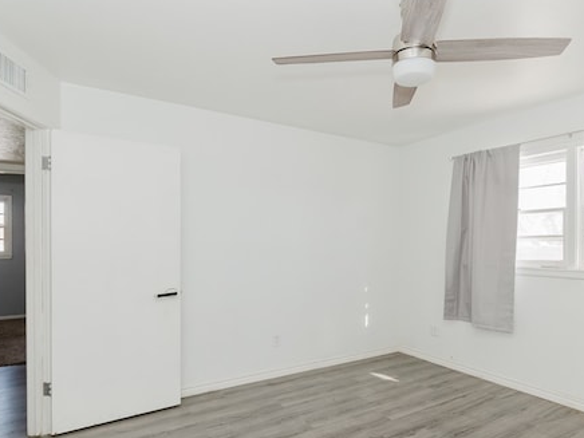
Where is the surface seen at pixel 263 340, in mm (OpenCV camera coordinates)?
(-278, 1233, 3756)

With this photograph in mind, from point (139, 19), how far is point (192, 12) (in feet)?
1.04

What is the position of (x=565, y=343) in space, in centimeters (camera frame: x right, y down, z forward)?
(233, 106, 294)

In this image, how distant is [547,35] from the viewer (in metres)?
2.15

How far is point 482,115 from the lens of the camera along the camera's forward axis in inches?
140

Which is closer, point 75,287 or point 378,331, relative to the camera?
point 75,287

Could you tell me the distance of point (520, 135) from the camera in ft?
11.2

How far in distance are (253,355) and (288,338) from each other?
0.41m

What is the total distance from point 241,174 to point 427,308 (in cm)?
259

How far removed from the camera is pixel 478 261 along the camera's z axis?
358cm

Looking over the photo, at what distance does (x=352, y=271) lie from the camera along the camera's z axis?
4.35 meters

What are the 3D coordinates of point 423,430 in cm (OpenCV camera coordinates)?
(96, 154, 257)

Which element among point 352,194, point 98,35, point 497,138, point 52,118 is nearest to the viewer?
point 98,35

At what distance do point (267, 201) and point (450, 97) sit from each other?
193 centimetres

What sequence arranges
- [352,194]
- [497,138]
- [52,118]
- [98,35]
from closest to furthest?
1. [98,35]
2. [52,118]
3. [497,138]
4. [352,194]

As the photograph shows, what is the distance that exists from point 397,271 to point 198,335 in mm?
2526

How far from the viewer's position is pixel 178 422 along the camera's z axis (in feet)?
9.36

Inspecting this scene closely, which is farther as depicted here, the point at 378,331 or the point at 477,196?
the point at 378,331

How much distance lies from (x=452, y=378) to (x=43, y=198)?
3.85 metres

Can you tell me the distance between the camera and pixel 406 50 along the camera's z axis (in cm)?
169

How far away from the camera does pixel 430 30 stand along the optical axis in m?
1.57

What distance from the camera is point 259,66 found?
2710 millimetres

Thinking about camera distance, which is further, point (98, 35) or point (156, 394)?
point (156, 394)
